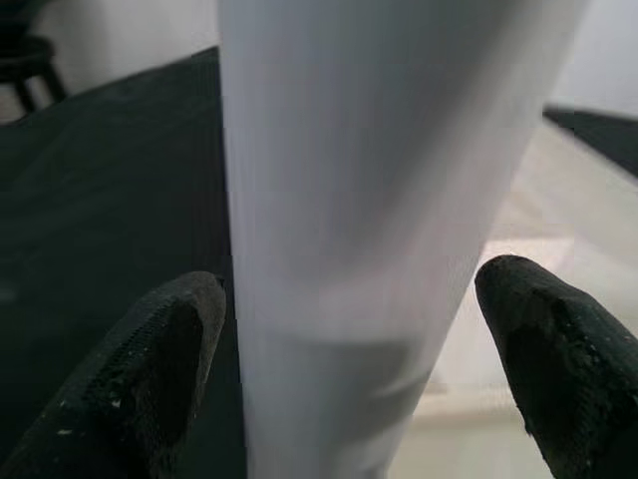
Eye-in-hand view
How far do you reckon the point at column 406, row 400 is from the point at column 352, row 360, in cm? Answer in a sentence. -> They're about 2.1 cm apart.
how far is it the point at column 539, row 343 to the point at column 344, row 439
Report lengths in cm. Tell me briefly. -> Roughly 4.8 cm in a straight line.
Find the distance between the point at column 352, row 360 and the camera. Report lengths in cm. Answer in a sentence. -> It's about 7.9 cm away.
Tell me how far into the scene the point at column 539, row 343 sits, measured from the camera. Report lengths in cm. Tell me briefly. -> 7.4 cm, roughly.
Give me the range from the camera to the point at column 406, row 400. Report lengths in cm. Tell me briefly. -> 9.0 cm.
The point at column 274, row 307 is how far from the camera, in cm? Tell me briefly. -> 7.2 cm from the camera.
